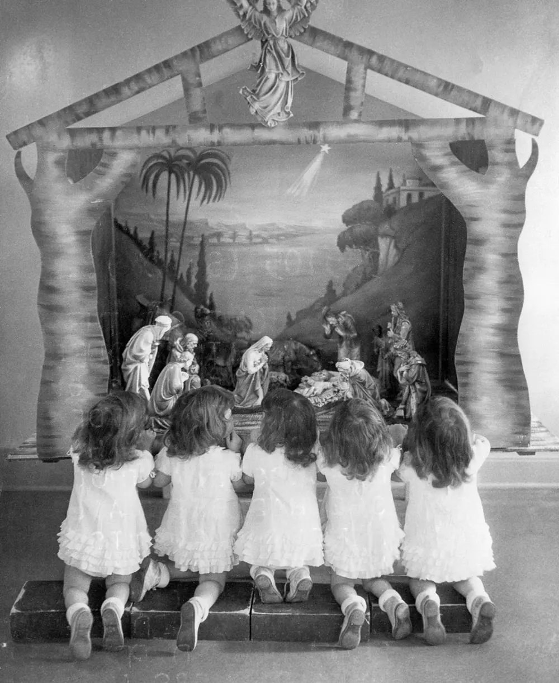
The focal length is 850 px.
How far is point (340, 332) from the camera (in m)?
6.277
